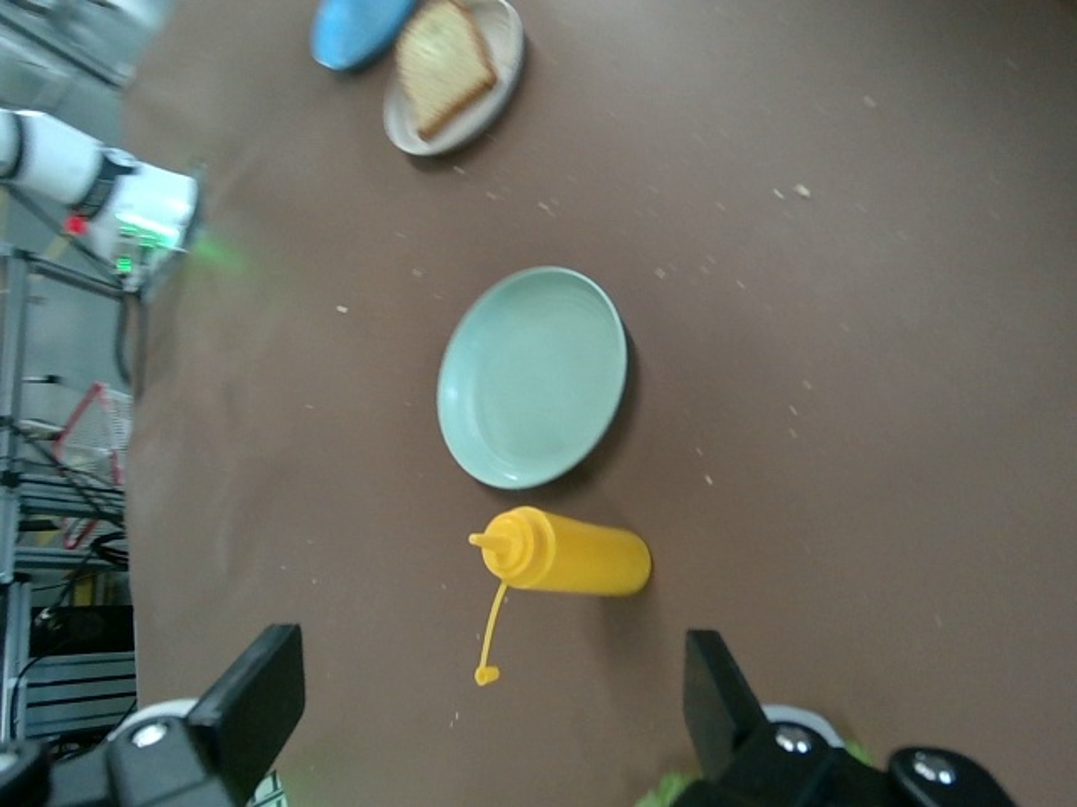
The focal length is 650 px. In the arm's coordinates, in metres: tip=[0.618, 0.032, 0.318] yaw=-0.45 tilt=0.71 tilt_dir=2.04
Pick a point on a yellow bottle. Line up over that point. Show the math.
Yellow bottle: pixel (541, 550)
Spot straight below the gripper: (801, 611)
Error right in the picture ~ -0.110 m
Error up in the picture ~ 0.038 m
Picture right, in the arm's axes = (cos(yaw), sin(yaw)) = (cos(-0.45), sin(-0.45)) = (0.900, -0.435)
Picture up, in the arm's axes = (-sin(yaw), cos(yaw)) = (0.435, 0.900)
Move = error right * picture right + error up * picture up = -0.110 * (0.900, -0.435) + 0.038 * (0.435, 0.900) = (-0.082, 0.082) m
Goal = tip + move = (0.618, 0.032) + (-0.082, 0.082) = (0.536, 0.114) m
Distance to move = sqrt((-0.082)**2 + 0.082**2) = 0.116 m
Already lined up (within 0.02 m)? 0.116 >= 0.02, so no
